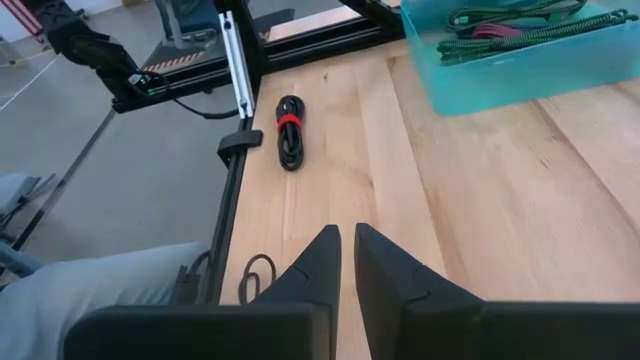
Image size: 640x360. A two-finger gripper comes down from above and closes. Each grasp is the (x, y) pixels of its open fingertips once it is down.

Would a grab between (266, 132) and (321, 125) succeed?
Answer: Yes

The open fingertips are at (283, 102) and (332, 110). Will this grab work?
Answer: No

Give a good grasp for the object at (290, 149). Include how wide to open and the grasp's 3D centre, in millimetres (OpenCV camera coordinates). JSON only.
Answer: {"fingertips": [[273, 135], [310, 126]], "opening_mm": 49, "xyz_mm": [-32, -64, 409]}

